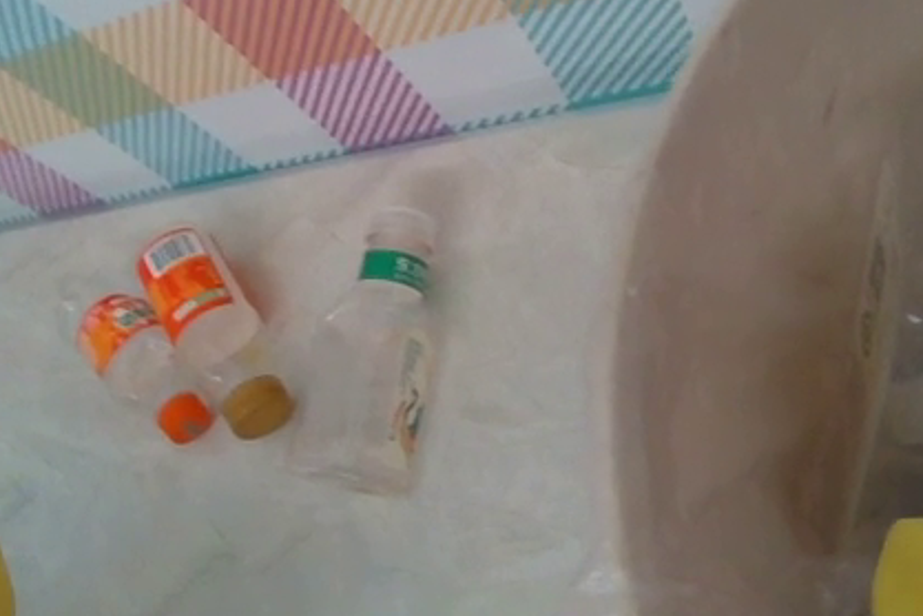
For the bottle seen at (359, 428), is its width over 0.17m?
Nope.
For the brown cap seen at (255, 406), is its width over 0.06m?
Nope.
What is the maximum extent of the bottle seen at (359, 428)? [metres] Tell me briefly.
It's about 0.164m long.
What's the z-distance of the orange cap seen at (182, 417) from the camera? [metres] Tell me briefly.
Somewhere near 0.559m.
